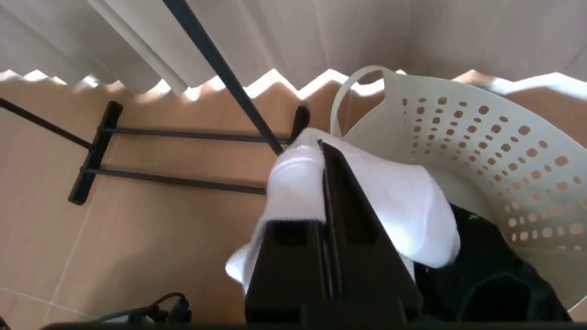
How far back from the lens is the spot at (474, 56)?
It's 74.8 cm away.
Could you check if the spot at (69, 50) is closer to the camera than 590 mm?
no
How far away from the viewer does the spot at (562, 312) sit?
The depth is 33.7 cm.
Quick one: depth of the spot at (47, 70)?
I'd estimate 121.1 cm.
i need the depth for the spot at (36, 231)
It's about 105.6 cm away.
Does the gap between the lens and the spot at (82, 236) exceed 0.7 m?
yes
